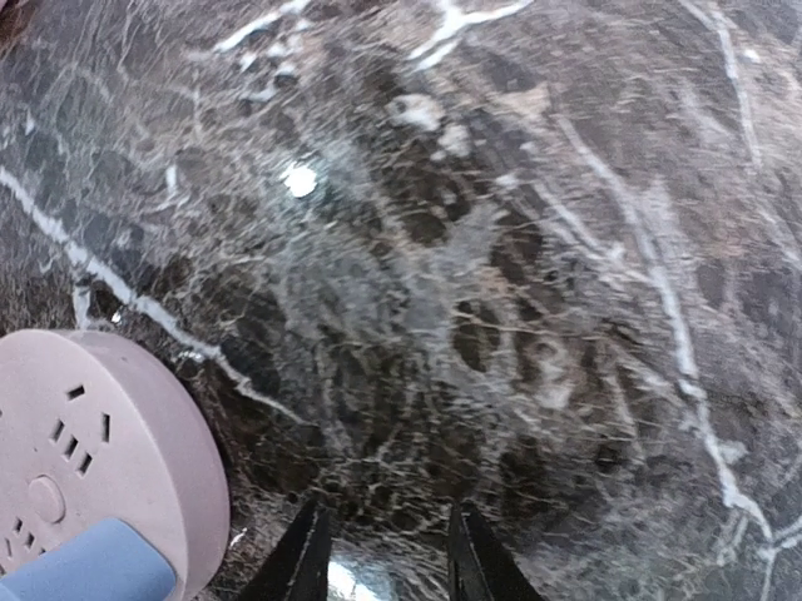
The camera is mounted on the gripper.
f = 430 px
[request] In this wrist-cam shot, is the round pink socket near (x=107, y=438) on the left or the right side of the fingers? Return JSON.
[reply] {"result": "left"}
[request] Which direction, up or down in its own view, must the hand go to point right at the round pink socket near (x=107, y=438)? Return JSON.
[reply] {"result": "up"}
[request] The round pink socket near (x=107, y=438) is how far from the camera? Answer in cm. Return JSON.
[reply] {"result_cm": 9}
